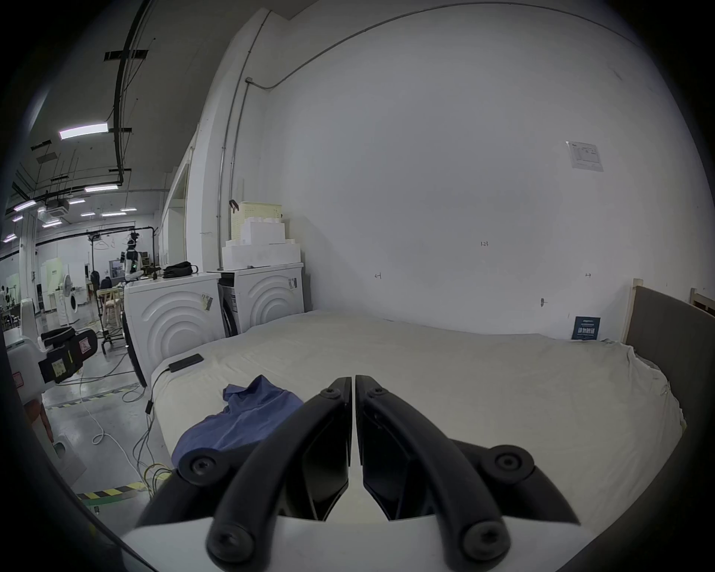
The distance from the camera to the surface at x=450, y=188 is 100.6 cm.
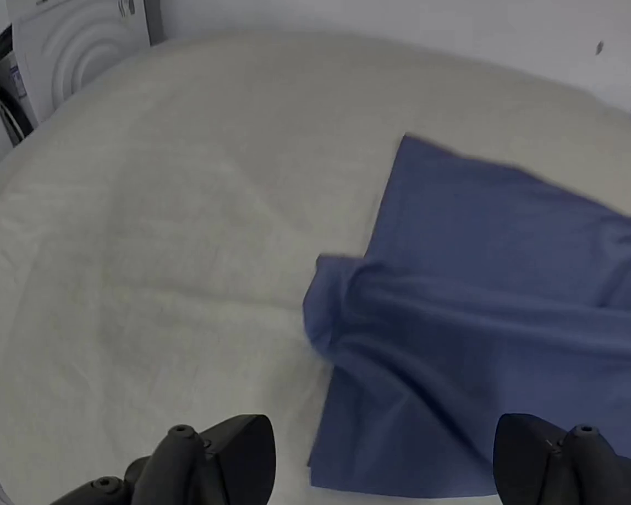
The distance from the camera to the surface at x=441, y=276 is 22.1 cm.
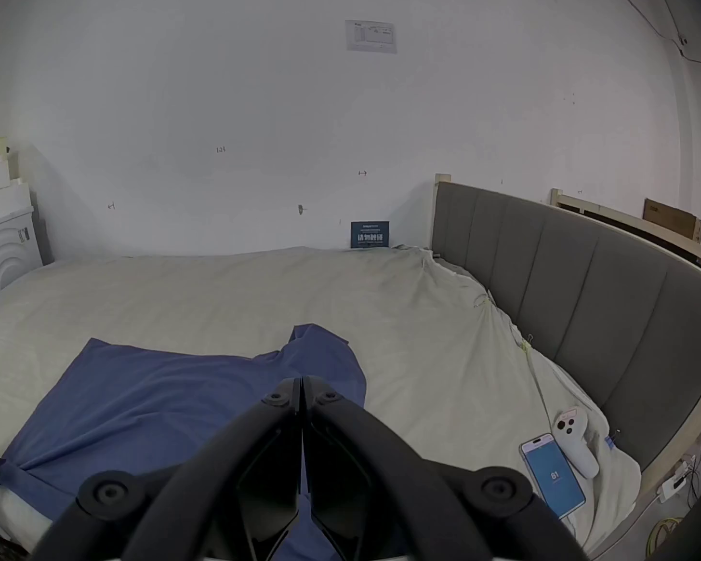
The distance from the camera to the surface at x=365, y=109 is 101.7 cm.
